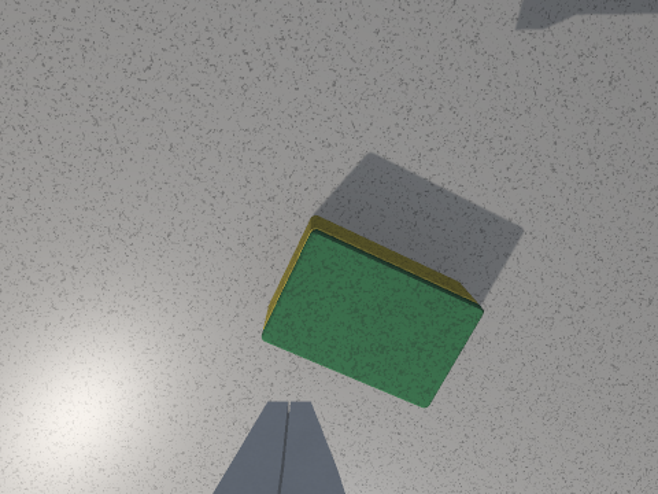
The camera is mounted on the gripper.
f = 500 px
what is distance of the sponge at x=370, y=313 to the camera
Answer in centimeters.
~22.9 centimeters.
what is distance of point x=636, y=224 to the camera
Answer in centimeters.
~26.3 centimeters.
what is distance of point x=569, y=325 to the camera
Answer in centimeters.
~27.7 centimeters.
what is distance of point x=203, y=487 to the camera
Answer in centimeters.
~29.6 centimeters.
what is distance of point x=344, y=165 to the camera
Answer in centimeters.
~25.0 centimeters.
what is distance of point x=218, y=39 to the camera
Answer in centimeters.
~23.4 centimeters.
